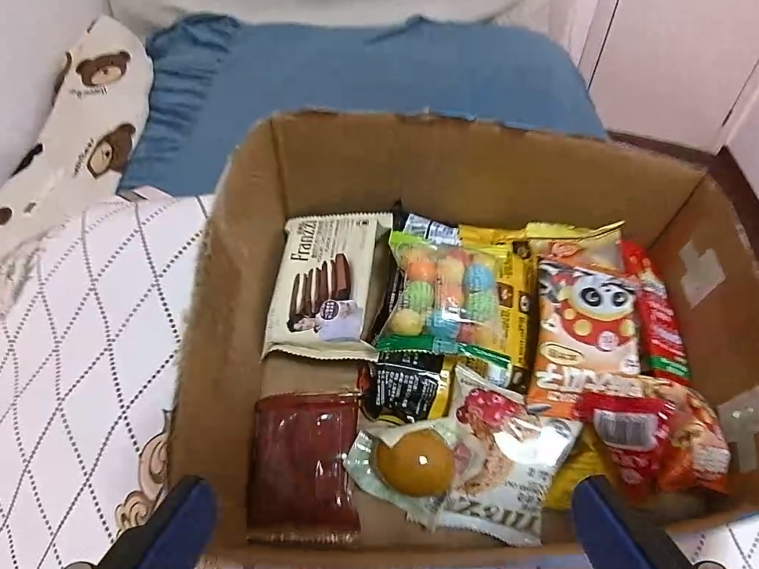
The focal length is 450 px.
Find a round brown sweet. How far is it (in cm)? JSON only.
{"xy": [418, 467], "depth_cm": 23.4}
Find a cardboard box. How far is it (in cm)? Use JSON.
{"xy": [455, 172], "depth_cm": 29.4}
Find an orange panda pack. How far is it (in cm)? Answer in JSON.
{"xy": [585, 348], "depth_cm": 25.3}
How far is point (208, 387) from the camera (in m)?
0.202
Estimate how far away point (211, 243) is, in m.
0.210
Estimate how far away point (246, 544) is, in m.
0.229
